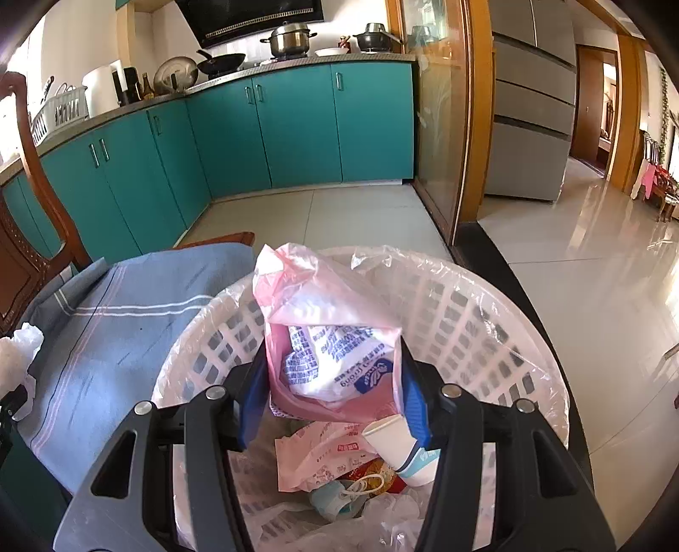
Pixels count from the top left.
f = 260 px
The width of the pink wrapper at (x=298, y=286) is 5.0 cm.
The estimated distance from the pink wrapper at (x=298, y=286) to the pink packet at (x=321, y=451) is 21.1 cm.
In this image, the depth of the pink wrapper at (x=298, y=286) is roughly 9.2 cm.
